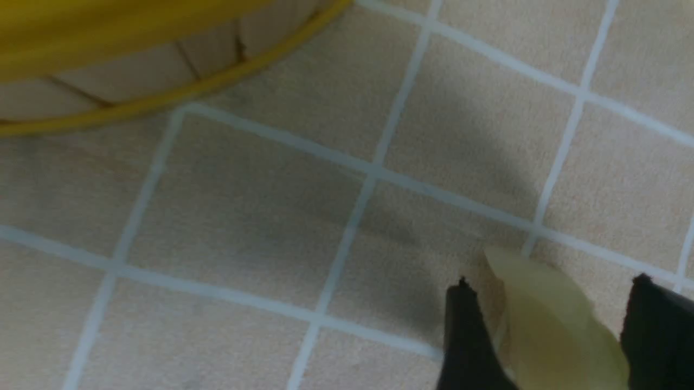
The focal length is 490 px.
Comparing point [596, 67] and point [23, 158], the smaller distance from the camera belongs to point [23, 158].
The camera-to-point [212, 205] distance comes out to twelve centimetres.
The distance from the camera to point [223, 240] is twelve centimetres.
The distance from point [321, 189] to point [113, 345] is six centimetres.
